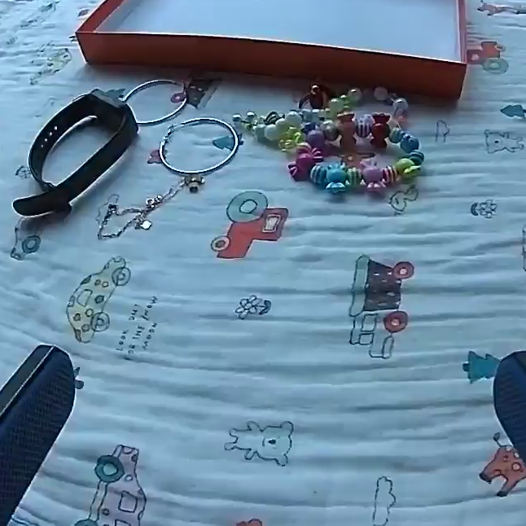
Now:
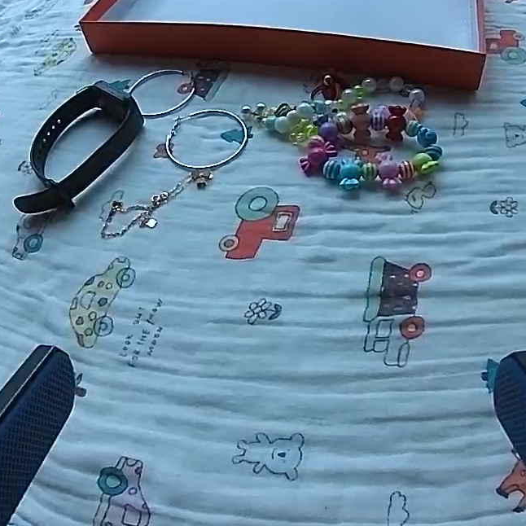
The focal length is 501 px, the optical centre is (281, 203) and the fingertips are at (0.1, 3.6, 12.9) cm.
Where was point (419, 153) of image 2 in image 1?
[402, 158]
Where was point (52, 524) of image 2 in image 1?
[50, 512]
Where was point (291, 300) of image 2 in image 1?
[280, 296]
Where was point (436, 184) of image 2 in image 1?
[418, 187]
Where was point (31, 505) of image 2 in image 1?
[30, 495]
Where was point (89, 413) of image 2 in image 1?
[87, 404]
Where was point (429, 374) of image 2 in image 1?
[412, 365]
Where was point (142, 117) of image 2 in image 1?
[136, 125]
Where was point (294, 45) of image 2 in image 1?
[283, 56]
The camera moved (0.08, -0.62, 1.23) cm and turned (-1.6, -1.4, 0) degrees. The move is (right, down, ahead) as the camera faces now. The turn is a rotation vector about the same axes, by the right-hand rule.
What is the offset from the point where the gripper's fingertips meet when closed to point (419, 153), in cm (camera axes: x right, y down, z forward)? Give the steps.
Match in image 1: (402, 158)
Lens distortion: small
Without the rotation = (402, 158) rotated by (1.6, 1.4, 0) degrees = (415, 144)
Shift in y = 144 - 153 = -9 px, too small to triangulate
Depth: about 27.6 cm
Right of the camera: about 7.8 cm
Down from the camera: about -2.8 cm
Offset = (right, down, depth) - fingertips = (7.8, -2.8, 27.6) - (0.1, 3.6, 12.9) = (7.7, -6.4, 14.7) cm
Is that point where the fingertips would close? no
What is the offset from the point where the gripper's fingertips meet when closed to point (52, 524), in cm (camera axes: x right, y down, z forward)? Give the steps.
Match in image 1: (50, 512)
Lens distortion: too large to triangulate
Depth: about 15.8 cm
Right of the camera: about -9.3 cm
Down from the camera: about 13.1 cm
Offset = (right, down, depth) - fingertips = (-9.3, 13.1, 15.8) - (0.1, 3.6, 12.9) = (-9.4, 9.5, 2.9) cm
Is that point where the fingertips would close? no
